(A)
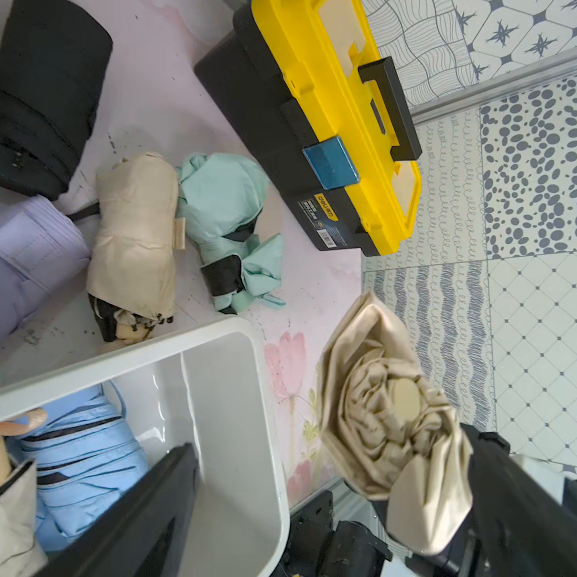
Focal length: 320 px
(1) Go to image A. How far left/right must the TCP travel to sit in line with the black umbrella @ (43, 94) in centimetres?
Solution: Something like 22.5 centimeters to the left.
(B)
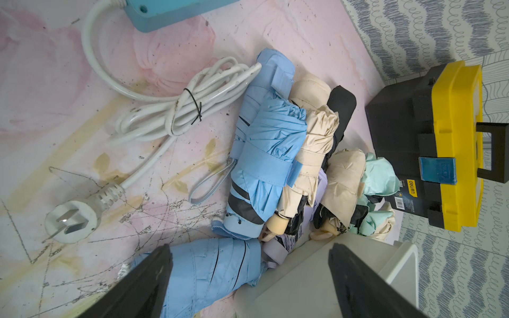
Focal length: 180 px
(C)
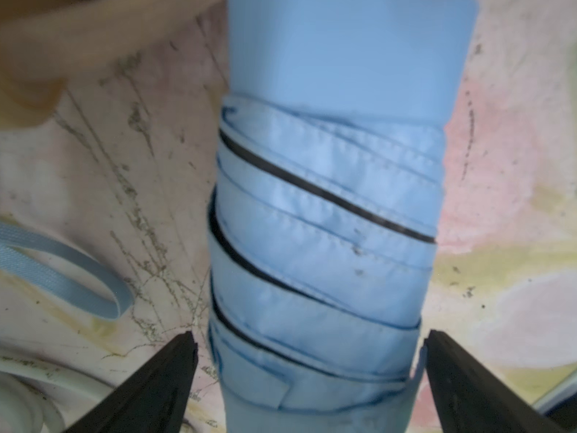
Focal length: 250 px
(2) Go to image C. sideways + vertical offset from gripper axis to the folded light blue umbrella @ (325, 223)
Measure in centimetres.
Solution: You'd go 0.3 centimeters to the right and 6.0 centimeters up.
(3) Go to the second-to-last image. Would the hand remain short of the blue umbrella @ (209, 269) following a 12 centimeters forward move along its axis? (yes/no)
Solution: no
